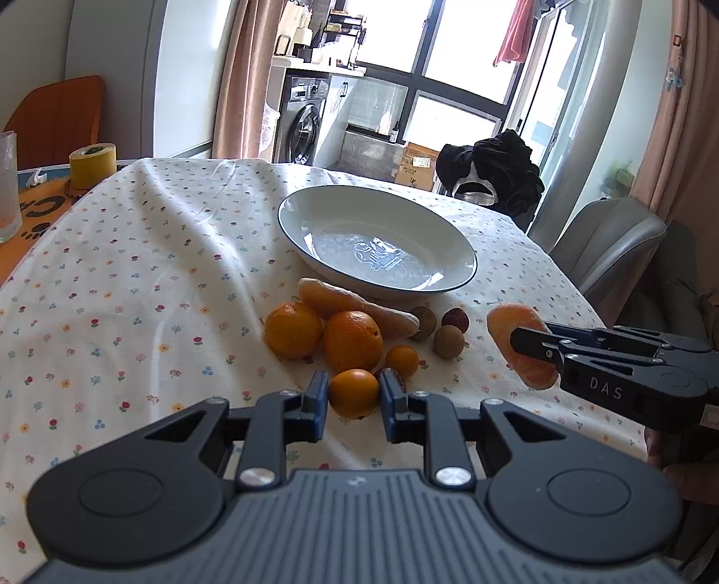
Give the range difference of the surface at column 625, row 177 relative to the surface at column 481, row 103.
-130 cm
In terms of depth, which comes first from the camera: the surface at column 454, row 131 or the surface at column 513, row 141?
The surface at column 513, row 141
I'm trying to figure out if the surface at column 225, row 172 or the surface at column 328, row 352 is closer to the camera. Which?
The surface at column 328, row 352
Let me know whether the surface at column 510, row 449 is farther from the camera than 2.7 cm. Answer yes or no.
Yes
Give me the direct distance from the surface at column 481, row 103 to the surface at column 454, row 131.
37 cm
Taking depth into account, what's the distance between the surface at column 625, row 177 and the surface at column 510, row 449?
152 cm
